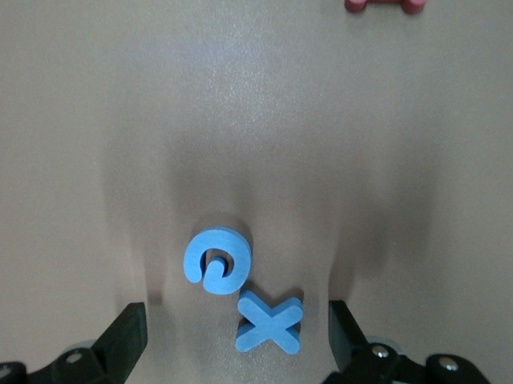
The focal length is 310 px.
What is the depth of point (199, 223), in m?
0.150
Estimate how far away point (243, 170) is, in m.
0.144
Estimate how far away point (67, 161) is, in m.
0.150
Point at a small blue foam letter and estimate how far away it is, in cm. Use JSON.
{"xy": [220, 282], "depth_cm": 14.7}
